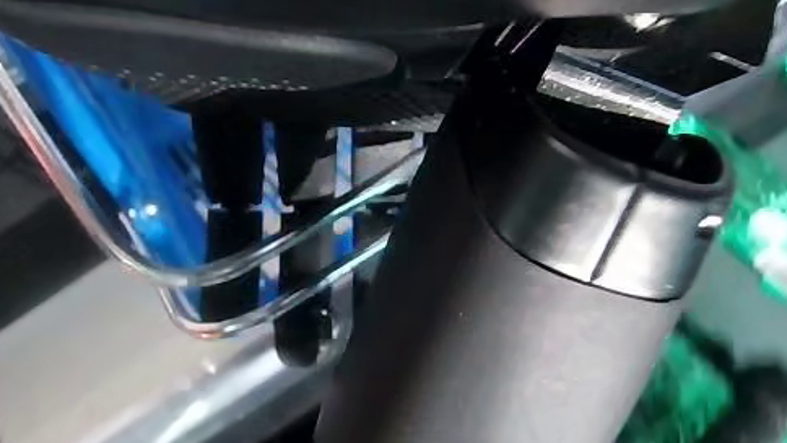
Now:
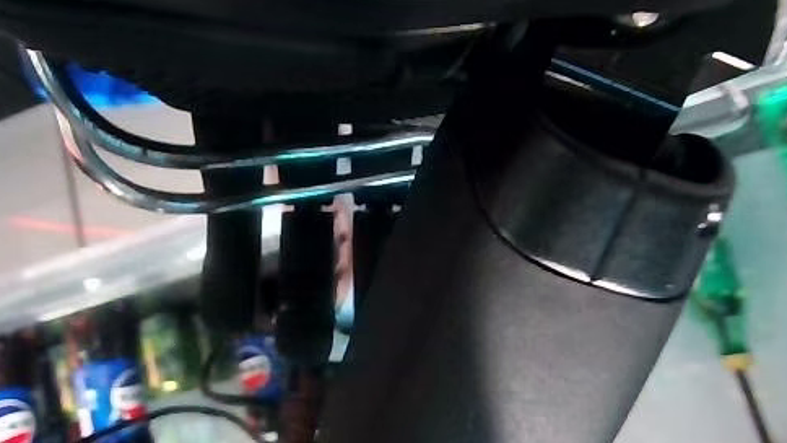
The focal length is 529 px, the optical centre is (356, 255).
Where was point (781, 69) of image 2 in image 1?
hidden
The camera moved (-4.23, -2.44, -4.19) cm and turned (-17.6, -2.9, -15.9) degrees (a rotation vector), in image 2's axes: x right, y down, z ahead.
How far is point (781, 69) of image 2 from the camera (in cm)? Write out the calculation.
Match in image 1: hidden, so can't triangulate
Estimated depth ≈ 40.0 cm
